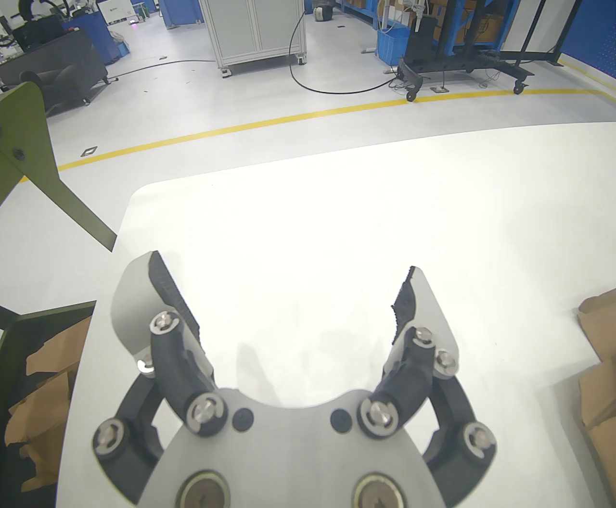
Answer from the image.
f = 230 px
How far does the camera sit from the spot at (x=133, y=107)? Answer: 2234 mm
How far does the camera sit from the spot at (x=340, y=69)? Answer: 2191 mm
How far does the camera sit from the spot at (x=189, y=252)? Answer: 269 mm
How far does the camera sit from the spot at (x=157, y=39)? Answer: 3856 mm
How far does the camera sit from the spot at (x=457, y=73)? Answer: 1919 mm
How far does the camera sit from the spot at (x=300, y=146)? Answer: 1501 mm
